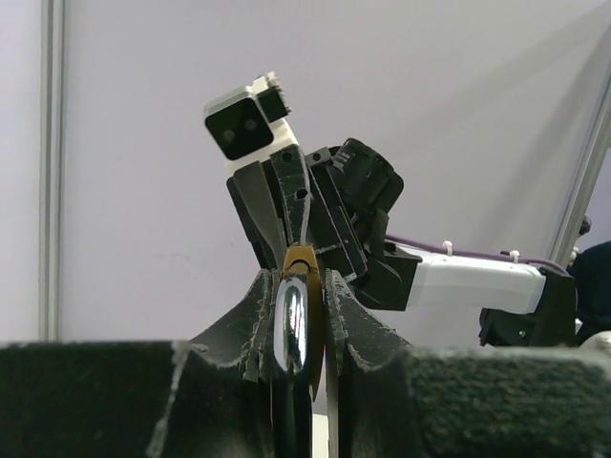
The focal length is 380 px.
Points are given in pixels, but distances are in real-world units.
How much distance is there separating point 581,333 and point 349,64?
1640mm

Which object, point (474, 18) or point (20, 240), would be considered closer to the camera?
point (474, 18)

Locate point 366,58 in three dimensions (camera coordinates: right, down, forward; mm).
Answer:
(109, -315, 673)

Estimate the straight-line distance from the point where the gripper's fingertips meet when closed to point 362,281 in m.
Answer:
0.199

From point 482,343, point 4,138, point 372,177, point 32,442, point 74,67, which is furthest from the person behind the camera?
point 74,67

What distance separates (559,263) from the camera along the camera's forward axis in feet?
2.428

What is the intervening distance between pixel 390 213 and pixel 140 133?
509mm

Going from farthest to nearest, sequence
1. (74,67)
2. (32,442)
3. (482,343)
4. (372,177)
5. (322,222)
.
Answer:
(74,67) → (482,343) → (372,177) → (322,222) → (32,442)

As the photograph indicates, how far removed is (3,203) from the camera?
0.642 m

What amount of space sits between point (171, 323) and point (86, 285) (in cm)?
19.7

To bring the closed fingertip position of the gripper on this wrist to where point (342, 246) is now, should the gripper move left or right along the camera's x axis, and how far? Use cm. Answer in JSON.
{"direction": "right", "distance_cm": 2.4}

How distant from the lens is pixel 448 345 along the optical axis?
0.807m

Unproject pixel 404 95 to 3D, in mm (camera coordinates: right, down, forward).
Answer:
(181, -252, 685)

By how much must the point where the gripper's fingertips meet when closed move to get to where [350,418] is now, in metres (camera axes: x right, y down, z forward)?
(0.007, 0.011, -0.090)

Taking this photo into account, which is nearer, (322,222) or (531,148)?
(322,222)

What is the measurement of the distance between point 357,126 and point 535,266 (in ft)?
1.288

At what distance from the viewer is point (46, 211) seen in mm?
736

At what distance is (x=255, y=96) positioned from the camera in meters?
0.271

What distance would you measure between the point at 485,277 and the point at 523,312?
78mm

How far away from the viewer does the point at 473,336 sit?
2.626 feet

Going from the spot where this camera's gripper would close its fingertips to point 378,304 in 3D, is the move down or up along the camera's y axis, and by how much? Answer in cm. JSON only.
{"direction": "down", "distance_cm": 5.0}

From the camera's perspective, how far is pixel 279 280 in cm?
12.5

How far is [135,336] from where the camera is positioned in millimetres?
814

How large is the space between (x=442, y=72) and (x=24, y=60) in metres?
0.735

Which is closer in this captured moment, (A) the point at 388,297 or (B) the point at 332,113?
(A) the point at 388,297

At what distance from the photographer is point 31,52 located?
65.1cm

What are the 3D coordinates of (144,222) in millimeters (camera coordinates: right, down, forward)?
(-328, -20, 758)
